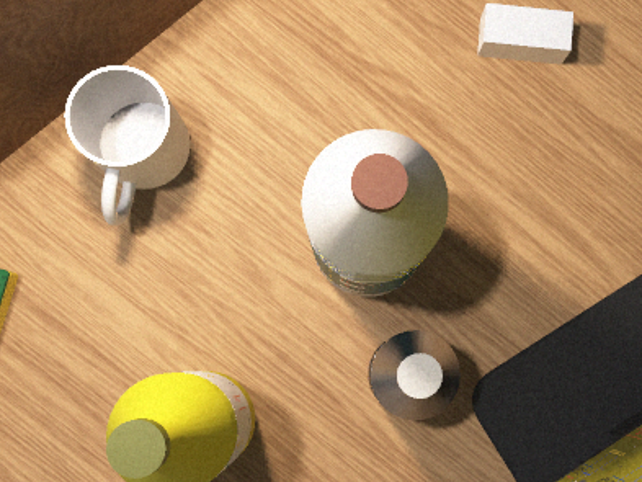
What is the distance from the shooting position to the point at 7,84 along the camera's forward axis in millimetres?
816

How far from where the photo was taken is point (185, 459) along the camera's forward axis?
2.234 feet

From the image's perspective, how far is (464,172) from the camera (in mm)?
926

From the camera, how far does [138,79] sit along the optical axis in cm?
85.1

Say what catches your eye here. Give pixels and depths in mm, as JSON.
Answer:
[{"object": "mug", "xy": [126, 129], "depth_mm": 931}, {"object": "bottle", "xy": [373, 209], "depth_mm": 617}, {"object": "block", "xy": [525, 33], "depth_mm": 893}]

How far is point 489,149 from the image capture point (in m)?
0.93

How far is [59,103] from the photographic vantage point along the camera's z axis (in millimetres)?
916

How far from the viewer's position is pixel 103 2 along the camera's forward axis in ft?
2.67

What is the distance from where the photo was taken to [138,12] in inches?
34.29
